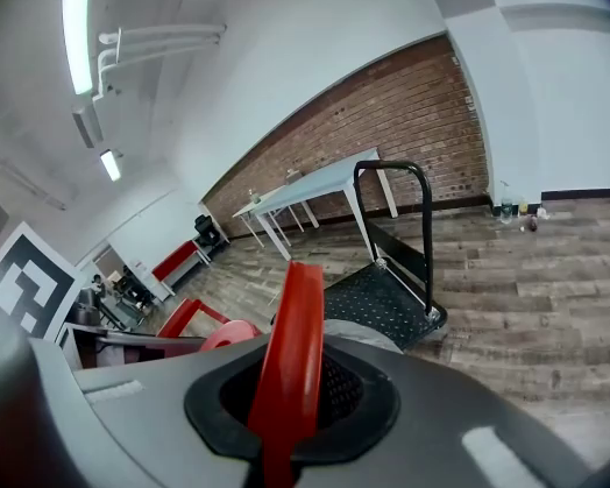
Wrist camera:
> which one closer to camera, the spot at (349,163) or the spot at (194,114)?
The spot at (349,163)
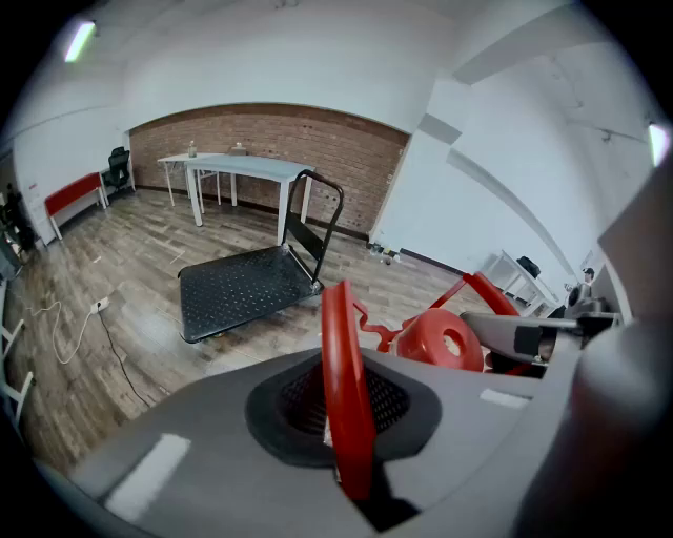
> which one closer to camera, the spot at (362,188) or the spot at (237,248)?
The spot at (237,248)
